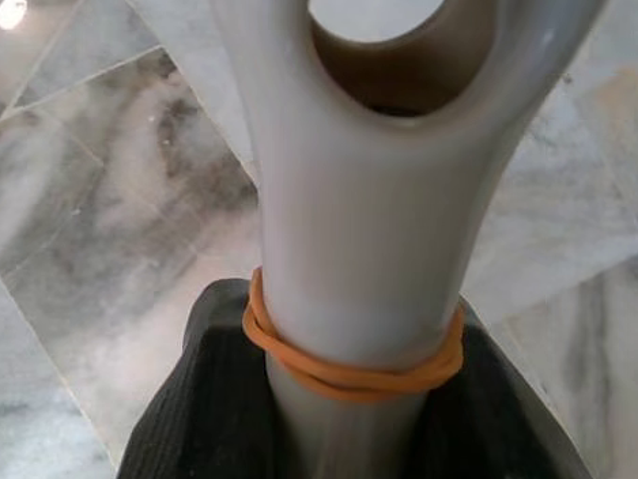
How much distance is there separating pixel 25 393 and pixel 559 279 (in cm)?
67.1

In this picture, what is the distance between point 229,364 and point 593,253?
0.762 metres

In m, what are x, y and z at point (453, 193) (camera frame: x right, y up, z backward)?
(0.016, 0.005, -0.067)

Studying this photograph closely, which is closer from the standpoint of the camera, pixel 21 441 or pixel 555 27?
pixel 555 27

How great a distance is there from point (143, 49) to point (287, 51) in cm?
72.4

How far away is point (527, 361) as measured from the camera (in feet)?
2.283

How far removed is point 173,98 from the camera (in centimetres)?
70.4

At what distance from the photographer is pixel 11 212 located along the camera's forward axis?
65.8cm

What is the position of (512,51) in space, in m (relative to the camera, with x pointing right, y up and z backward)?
(0.022, 0.022, -0.066)

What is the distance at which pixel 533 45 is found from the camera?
0.065 metres

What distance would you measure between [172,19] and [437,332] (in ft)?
2.464

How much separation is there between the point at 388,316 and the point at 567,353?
728 mm

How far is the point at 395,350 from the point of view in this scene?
60 mm

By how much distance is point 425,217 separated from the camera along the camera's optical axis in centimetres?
6.6

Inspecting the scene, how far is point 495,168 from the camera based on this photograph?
69 millimetres

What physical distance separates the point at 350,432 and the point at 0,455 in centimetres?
69.6

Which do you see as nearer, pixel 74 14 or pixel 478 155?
pixel 478 155

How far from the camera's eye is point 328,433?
6.3 cm

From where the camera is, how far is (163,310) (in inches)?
25.86

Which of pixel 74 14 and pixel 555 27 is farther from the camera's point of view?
pixel 74 14

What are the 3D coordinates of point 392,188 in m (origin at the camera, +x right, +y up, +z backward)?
(0.008, 0.006, -0.064)
